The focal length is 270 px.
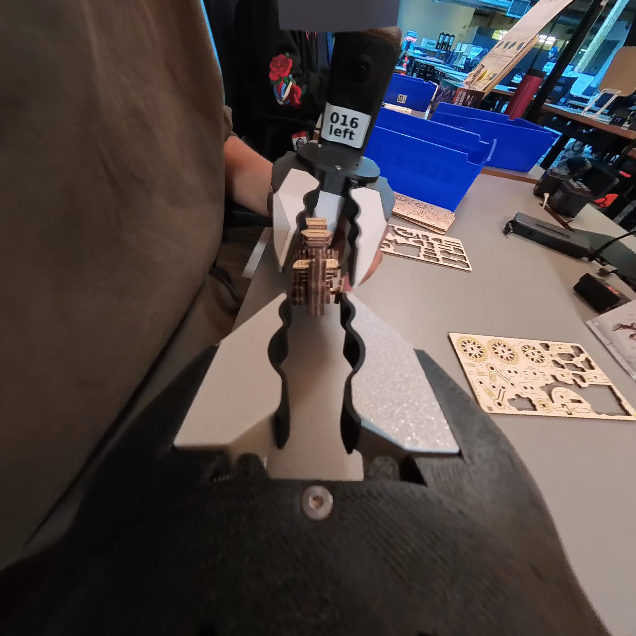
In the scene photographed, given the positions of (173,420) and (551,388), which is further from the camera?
(551,388)

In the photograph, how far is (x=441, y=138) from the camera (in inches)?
24.29

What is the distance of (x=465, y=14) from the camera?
437.0 centimetres

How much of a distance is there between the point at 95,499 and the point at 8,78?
126mm

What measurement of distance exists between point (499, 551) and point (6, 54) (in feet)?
0.583

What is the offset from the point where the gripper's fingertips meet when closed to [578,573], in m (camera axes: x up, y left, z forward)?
(-0.177, -0.165, 0.017)

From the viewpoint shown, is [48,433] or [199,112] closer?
[48,433]

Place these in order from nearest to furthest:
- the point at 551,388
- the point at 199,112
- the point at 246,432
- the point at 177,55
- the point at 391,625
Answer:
the point at 391,625 → the point at 246,432 → the point at 177,55 → the point at 199,112 → the point at 551,388

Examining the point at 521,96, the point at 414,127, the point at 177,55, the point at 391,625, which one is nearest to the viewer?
the point at 391,625

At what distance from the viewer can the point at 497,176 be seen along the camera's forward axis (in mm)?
757

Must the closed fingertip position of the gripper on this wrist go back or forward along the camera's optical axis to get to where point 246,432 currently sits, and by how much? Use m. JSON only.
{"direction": "back", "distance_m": 0.087}

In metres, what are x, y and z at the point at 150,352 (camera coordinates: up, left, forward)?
(-0.019, 0.092, 0.146)

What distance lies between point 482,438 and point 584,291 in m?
0.481

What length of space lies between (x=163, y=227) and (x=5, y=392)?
105 millimetres

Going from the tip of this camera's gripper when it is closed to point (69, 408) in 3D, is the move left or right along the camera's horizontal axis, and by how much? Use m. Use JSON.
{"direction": "left", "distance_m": 0.097}

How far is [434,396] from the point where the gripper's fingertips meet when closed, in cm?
9.1

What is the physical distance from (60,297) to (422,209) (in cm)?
53.2

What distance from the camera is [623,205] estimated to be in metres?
1.931

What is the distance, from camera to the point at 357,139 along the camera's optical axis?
23.4 cm

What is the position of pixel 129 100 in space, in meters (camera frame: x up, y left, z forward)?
(0.104, 0.090, 0.127)

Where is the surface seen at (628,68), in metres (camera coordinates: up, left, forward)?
(1.642, -2.043, 1.754)

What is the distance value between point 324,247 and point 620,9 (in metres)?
7.102

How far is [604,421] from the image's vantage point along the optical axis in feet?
0.821

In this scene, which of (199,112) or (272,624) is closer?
(272,624)

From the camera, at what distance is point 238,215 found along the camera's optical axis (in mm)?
342

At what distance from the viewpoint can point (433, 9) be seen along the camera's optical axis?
14.350 ft

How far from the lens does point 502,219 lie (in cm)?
55.1
